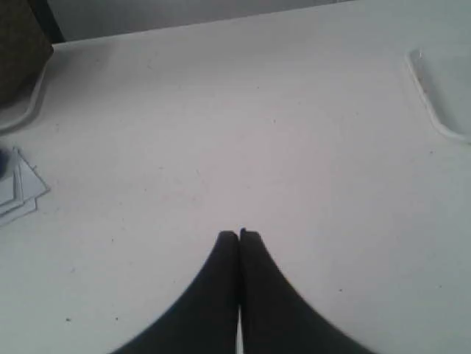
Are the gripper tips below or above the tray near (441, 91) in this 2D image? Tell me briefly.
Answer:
The gripper tips appear below the tray near (441, 91) in the 2D image.
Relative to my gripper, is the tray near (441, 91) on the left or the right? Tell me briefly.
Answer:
To bring the tool in line with the tray near (441, 91), nudge it right.
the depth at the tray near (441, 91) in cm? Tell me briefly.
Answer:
The tray near (441, 91) appears at a camera distance of 41.0 cm.
